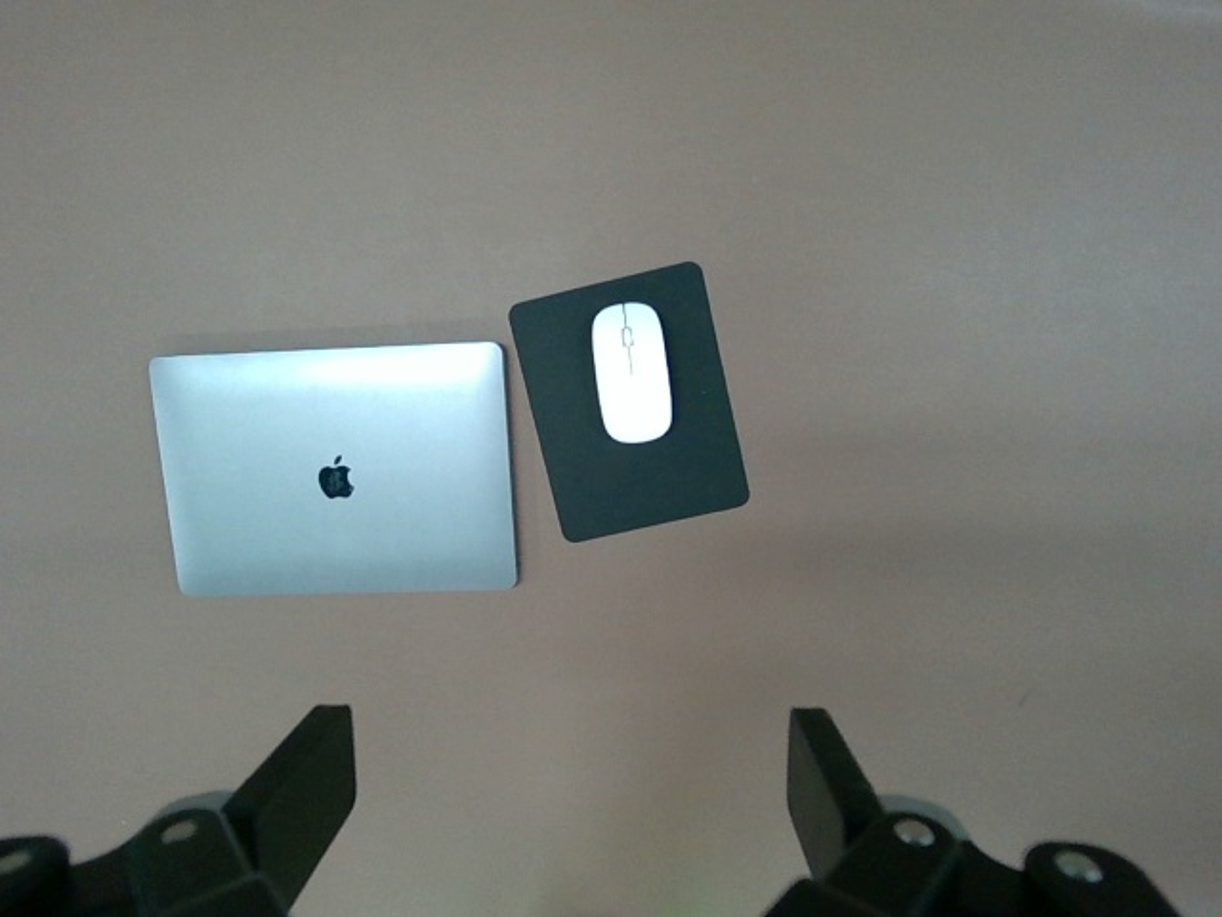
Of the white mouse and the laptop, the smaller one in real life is the white mouse.
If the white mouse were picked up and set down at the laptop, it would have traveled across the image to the left.
